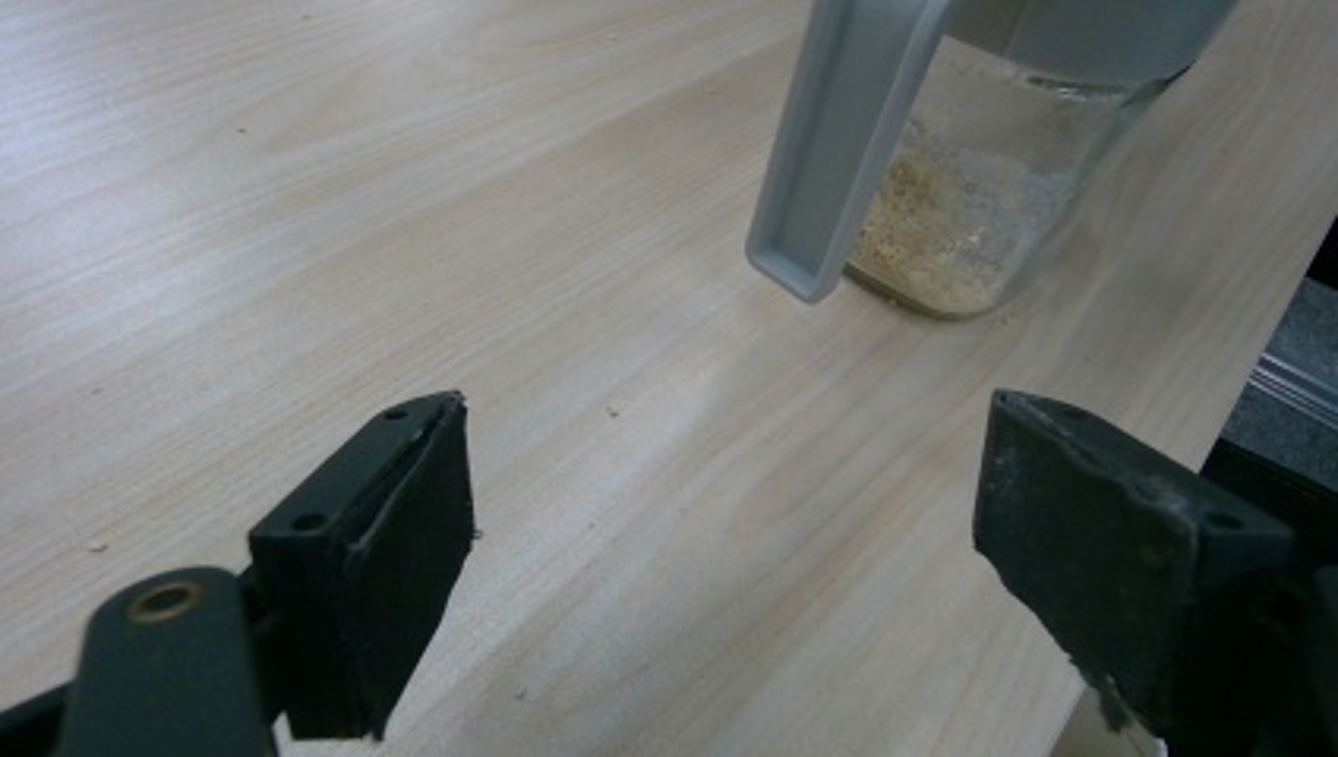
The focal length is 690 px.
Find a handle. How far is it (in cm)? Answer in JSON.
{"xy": [872, 39], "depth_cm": 11.5}
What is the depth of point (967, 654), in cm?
13.0
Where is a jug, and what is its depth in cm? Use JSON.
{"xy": [995, 121], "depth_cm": 13.9}
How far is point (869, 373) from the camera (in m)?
0.170
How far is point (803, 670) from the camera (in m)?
0.126
